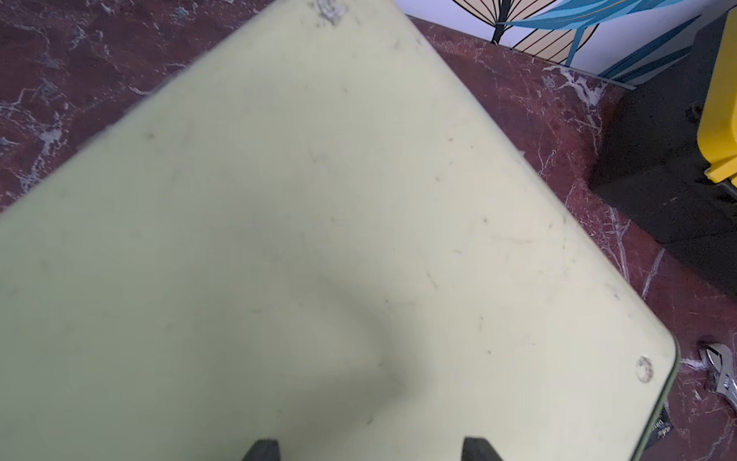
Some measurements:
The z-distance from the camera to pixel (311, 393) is 10.2 centimetres.
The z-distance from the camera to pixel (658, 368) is 14.5 centimetres.
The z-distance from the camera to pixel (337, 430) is 10.3 centimetres.
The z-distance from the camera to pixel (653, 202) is 41.3 centimetres.
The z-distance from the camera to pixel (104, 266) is 9.2 centimetres.
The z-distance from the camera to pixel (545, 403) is 12.5 centimetres.
